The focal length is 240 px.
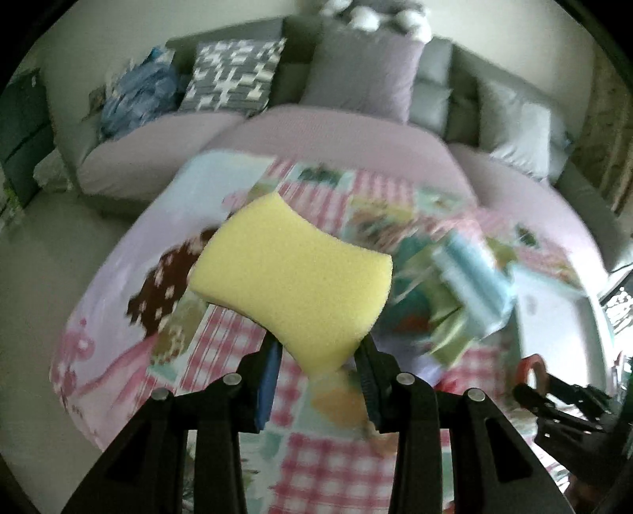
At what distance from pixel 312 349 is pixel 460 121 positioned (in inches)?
43.76

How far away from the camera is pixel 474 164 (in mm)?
646

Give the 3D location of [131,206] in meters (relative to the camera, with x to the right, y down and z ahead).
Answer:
(-0.709, -0.253, 0.711)

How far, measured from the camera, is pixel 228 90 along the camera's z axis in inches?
27.78

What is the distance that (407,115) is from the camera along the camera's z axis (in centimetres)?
72.4

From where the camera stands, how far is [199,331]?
0.243 m

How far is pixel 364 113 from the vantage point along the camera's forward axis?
2.411 feet

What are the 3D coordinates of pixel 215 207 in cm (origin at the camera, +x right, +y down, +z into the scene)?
(-16.6, -10.7, 36.7)

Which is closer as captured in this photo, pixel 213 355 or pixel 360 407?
pixel 360 407

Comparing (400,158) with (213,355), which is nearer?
(213,355)

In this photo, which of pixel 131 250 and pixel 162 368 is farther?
pixel 131 250

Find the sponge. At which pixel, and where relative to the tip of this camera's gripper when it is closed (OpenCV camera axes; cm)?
[291,278], offset (-1.1, -3.1, -1.7)

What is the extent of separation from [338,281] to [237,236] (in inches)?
2.21

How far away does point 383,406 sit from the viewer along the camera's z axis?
0.222ft

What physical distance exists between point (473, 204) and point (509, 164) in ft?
1.772

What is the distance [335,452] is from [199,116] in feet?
3.439

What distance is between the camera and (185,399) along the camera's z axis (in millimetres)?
68

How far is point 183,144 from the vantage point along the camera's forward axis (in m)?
0.592
